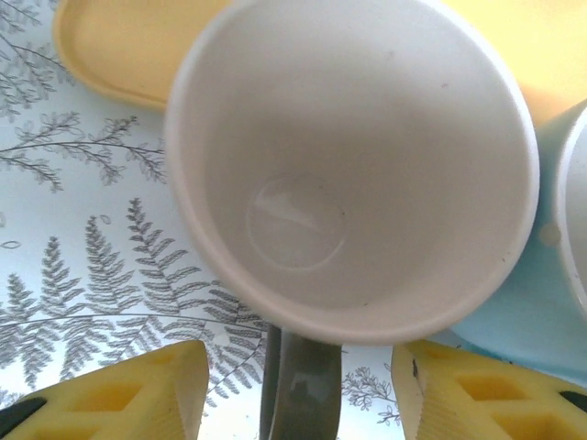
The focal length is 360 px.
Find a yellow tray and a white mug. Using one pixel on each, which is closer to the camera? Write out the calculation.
Yellow tray: at (119, 46), depth ≈ 17.1 cm
White mug: at (348, 166), depth ≈ 13.3 cm
Depths: 13.3 < 17.1
Closer: white mug
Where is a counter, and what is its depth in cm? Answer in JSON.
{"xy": [82, 229], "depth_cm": 15.7}
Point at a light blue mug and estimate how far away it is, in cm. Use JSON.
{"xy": [549, 275], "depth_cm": 7.8}
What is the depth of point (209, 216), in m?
0.069
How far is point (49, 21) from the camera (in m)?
0.172
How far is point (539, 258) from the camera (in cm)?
8.0
